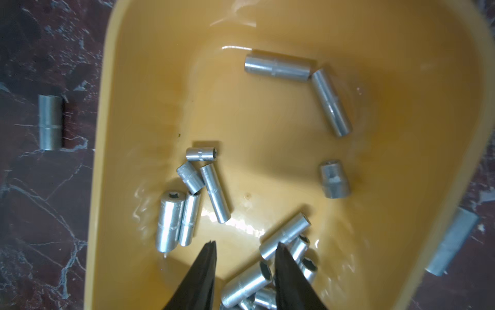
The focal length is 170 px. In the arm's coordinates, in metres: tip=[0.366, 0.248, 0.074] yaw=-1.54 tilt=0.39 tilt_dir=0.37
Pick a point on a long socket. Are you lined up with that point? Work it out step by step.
Long socket: pixel (285, 236)
Going straight down, the gripper lands at: (253, 208)
Error right in the picture ≈ 0.028 m
Error up in the picture ≈ -0.016 m
Picture right, in the arm's axes = (cos(yaw), sin(yaw)) = (cos(-1.54), sin(-1.54)) = (0.031, -1.000)
Picture up, in the arm's axes = (-sin(yaw), cos(yaw)) = (1.000, 0.031)
Move = error right * picture right + error up * picture up = 0.028 * (0.031, -1.000) + (-0.016) * (1.000, 0.031) = (-0.015, -0.028) m
New position = tip + move = (0.366, 0.248) + (-0.015, -0.028) = (0.351, 0.220) m
Length of the move = sqrt((-0.015)^2 + (-0.028)^2) = 0.032 m
Lined up (within 0.02 m)? 0.032 >= 0.02, so no
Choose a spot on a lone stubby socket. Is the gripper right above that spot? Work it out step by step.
Lone stubby socket: pixel (334, 178)
Going straight down, the gripper lands at: (253, 208)
Error right in the picture ≈ 0.059 m
Error up in the picture ≈ 0.031 m
Picture right, in the arm's axes = (cos(yaw), sin(yaw)) = (cos(-1.54), sin(-1.54)) = (0.031, -1.000)
Picture up, in the arm's axes = (-sin(yaw), cos(yaw)) = (1.000, 0.031)
Move = error right * picture right + error up * picture up = 0.059 * (0.031, -1.000) + 0.031 * (1.000, 0.031) = (0.033, -0.058) m
New position = tip + move = (0.366, 0.248) + (0.033, -0.058) = (0.399, 0.190) m
Length of the move = sqrt(0.033^2 + (-0.058)^2) = 0.067 m
Lined up (within 0.02 m)? 0.067 >= 0.02, so no
